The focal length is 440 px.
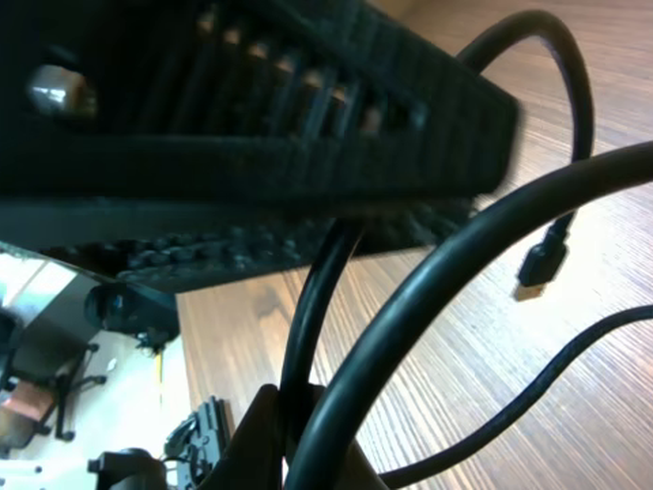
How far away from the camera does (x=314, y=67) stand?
6.7 centimetres

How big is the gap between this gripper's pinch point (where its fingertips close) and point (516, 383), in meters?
0.307

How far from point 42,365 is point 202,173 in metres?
3.104

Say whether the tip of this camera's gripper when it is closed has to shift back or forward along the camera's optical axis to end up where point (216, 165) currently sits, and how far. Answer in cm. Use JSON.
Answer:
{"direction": "back", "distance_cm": 3.5}

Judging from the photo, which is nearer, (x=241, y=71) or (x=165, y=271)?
(x=241, y=71)

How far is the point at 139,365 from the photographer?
88.72 inches

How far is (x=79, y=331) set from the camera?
266.6 centimetres

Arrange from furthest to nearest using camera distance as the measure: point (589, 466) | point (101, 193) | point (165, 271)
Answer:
point (589, 466), point (165, 271), point (101, 193)

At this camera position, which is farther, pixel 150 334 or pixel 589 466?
pixel 150 334

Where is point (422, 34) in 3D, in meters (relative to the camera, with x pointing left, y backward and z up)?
(-0.147, -0.687, 0.324)

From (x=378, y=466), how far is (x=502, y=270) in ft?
0.666

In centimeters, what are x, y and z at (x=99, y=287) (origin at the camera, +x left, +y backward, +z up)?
(113.0, -212.0, -21.4)

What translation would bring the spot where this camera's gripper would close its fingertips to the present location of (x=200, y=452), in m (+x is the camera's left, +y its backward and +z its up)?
(0.133, -0.384, -0.195)

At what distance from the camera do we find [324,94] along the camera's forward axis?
6.6 cm

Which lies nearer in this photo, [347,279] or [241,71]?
[241,71]

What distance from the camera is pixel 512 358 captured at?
14.26 inches

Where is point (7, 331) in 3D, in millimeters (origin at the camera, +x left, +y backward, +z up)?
(1689, -2206, -458)

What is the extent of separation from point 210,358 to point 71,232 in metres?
0.574

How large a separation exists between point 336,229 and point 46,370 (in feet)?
10.152

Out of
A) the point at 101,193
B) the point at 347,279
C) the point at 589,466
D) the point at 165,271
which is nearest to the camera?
the point at 101,193

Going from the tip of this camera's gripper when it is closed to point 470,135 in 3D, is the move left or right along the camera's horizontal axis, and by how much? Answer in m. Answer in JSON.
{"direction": "right", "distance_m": 0.028}

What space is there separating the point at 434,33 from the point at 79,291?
250.1 centimetres

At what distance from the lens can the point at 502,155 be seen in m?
0.067

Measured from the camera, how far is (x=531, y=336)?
1.187 feet

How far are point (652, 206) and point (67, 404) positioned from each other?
3035 mm

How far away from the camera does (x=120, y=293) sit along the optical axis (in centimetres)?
208.5

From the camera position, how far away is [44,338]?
2.552 meters
